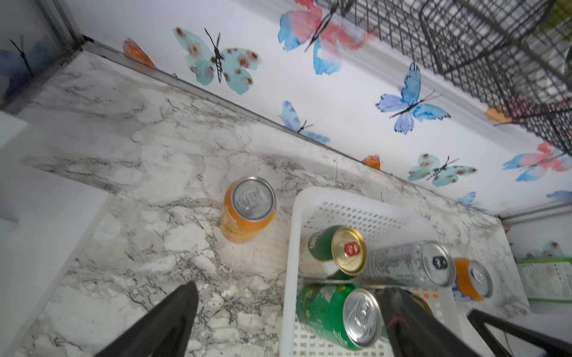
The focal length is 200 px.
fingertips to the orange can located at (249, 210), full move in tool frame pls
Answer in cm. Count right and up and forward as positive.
[-4.5, -4.3, +12.9]
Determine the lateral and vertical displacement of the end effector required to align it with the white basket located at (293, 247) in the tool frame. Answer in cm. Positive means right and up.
[+0.5, -8.6]
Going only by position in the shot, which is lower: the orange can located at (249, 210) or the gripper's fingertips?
the gripper's fingertips
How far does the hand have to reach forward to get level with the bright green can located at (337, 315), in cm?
7.4
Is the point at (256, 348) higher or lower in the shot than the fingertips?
lower
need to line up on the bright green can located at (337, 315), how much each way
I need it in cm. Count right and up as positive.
[+5.4, -13.6]
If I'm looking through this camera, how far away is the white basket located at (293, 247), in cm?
24.1
